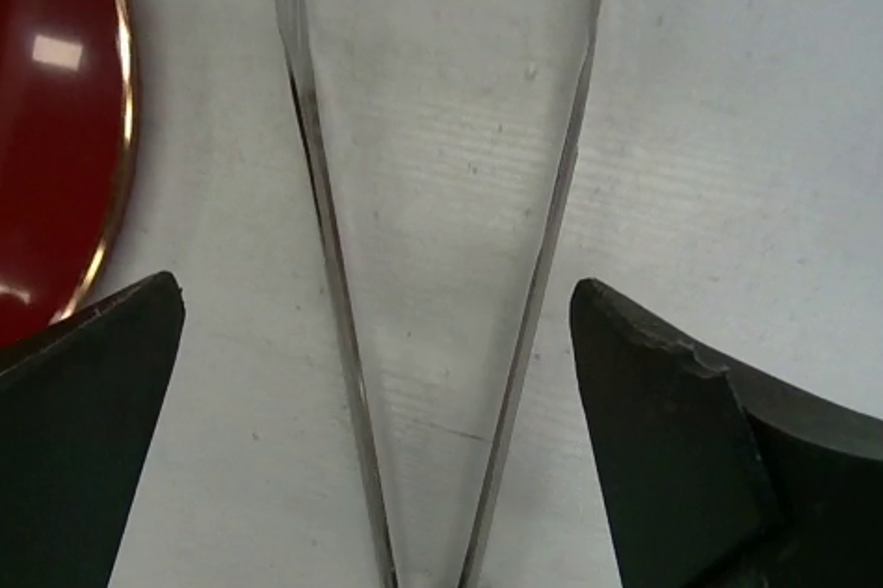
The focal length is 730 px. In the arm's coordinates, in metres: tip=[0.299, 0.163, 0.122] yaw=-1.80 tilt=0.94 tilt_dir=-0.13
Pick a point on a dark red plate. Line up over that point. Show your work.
Dark red plate: pixel (28, 147)
Going straight down, the gripper lands at: (425, 277)
Gap right in the picture ≈ -0.149 m
Gap up in the picture ≈ 0.046 m
Picture right, in the arm's axes = (cos(yaw), sin(yaw)) = (cos(-1.80), sin(-1.80)) = (-0.227, -0.974)
Picture up, in the arm's axes = (-sin(yaw), cos(yaw)) = (0.974, -0.227)
Move = gap right * picture right + gap up * picture up = -0.149 * (-0.227, -0.974) + 0.046 * (0.974, -0.227) = (0.079, 0.135) m
New position = tip + move = (0.299, 0.163) + (0.079, 0.135) = (0.378, 0.298) m
Distance to move = sqrt(0.079^2 + 0.135^2) = 0.156 m
Already lined up (within 0.02 m)? 0.156 >= 0.02, so no
